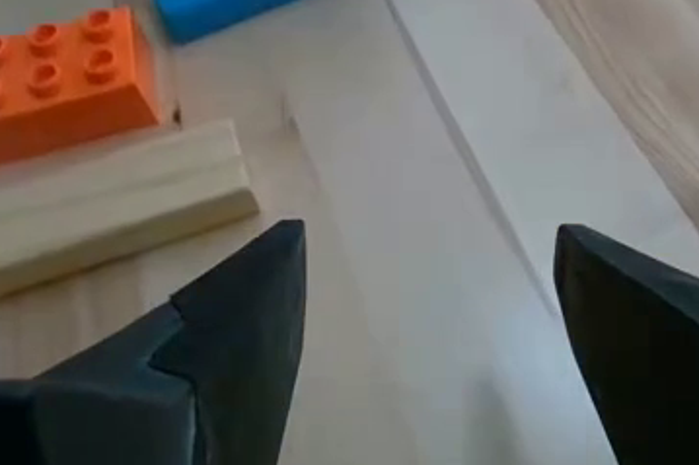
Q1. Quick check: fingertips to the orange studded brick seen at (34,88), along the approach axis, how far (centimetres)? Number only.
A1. 7.0

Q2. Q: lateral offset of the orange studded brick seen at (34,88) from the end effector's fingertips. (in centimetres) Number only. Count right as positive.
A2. -10.5

